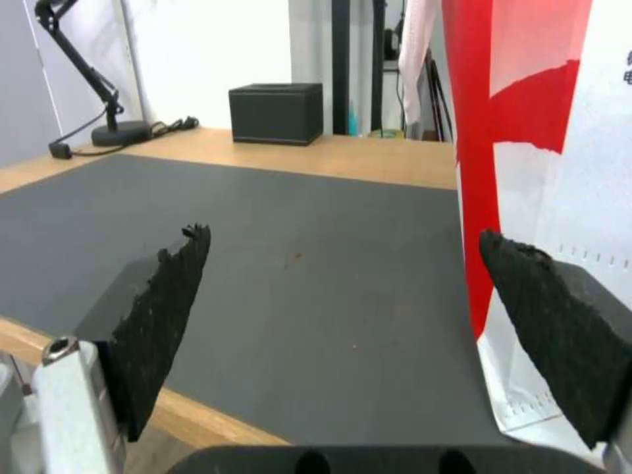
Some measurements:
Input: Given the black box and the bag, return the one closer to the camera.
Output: the bag
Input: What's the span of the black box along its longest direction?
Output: around 22.7 centimetres
